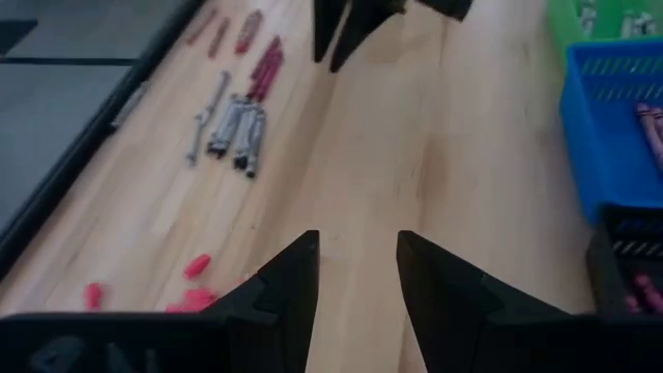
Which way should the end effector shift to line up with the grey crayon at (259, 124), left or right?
Left, no doubt.
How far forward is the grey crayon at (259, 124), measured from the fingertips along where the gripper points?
27.3 centimetres ahead.
